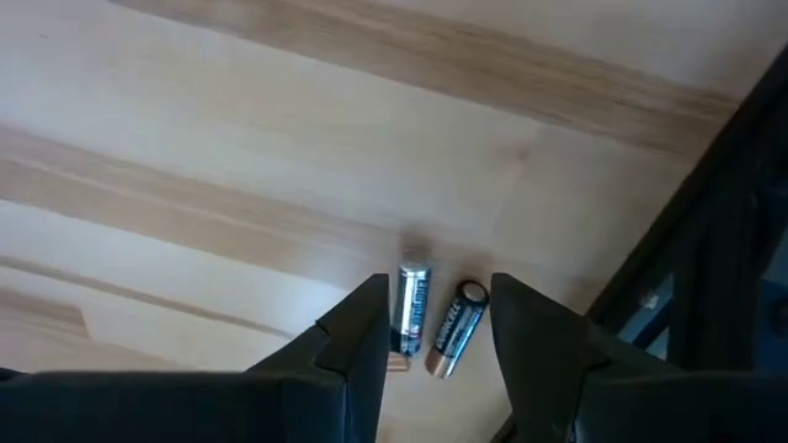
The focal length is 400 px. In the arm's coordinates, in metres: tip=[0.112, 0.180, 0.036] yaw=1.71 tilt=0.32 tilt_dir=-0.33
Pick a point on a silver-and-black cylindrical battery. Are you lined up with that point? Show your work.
Silver-and-black cylindrical battery: pixel (472, 297)
Going straight down, the gripper lands at: (445, 208)
Error right in the picture ≈ 0.013 m
Error up in the picture ≈ -0.036 m
Picture right, in the arm's axes = (cos(yaw), sin(yaw)) = (cos(1.71), sin(1.71)) = (-0.139, 0.990)
Picture up, in the arm's axes = (-sin(yaw), cos(yaw)) = (-0.990, -0.139)
Move = error right · picture right + error up · picture up = 0.013 · (-0.139, 0.990) + (-0.036) · (-0.990, -0.139) = (0.034, 0.018) m
Goal = tip + move = (0.112, 0.180) + (0.034, 0.018) = (0.146, 0.198) m
Distance to move = √(0.034² + 0.018²) = 0.038 m
Lined up (within 0.02 m)? 0.038 ≥ 0.02, so no
